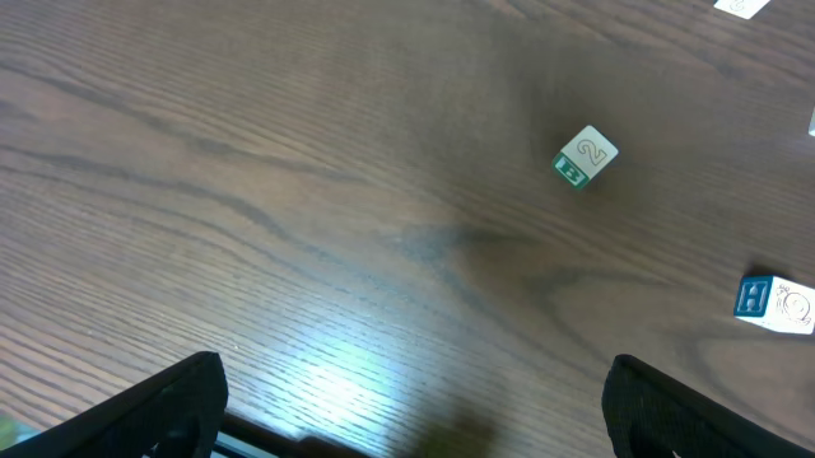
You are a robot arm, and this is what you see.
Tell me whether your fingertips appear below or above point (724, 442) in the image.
Above.

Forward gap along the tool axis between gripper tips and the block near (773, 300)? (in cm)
15.1cm.

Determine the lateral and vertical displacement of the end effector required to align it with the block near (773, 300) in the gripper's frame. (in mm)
Right by 240mm / down by 89mm.

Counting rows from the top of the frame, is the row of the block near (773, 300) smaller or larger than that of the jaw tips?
Smaller.

